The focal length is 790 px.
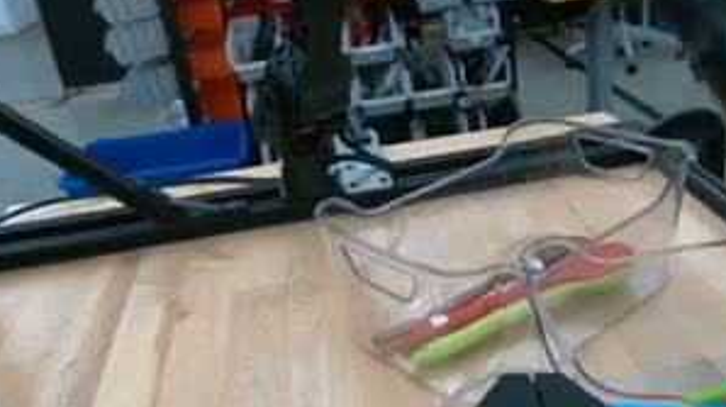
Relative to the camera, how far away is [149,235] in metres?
0.819

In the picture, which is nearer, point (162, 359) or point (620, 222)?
point (162, 359)

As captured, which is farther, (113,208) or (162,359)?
(113,208)

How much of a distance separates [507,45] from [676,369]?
2.096 metres

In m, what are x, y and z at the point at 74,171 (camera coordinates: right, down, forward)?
(-0.271, -0.028, 0.789)

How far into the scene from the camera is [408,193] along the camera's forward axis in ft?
2.727

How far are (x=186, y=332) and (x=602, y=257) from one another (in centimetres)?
34.0

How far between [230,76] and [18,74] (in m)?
2.613

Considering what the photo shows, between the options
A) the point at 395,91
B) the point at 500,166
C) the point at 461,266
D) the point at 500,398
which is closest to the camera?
the point at 500,398

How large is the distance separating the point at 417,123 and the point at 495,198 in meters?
1.787

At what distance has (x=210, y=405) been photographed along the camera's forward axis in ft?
1.806

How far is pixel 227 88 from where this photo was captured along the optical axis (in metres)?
2.935

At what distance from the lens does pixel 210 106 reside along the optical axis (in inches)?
117.05

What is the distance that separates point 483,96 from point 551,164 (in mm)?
1753

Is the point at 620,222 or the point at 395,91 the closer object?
the point at 620,222

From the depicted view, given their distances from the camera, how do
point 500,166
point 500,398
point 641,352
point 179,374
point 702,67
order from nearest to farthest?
point 500,398 < point 702,67 < point 641,352 < point 179,374 < point 500,166

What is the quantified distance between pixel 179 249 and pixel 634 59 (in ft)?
13.212

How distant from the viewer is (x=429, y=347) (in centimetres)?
54.9

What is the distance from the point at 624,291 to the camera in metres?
0.592

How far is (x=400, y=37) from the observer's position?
249.8 cm

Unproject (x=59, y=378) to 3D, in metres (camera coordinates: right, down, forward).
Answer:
(-0.227, 0.134, 0.615)

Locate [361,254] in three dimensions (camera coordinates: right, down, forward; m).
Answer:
(0.001, 0.048, 0.728)

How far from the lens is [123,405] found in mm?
567
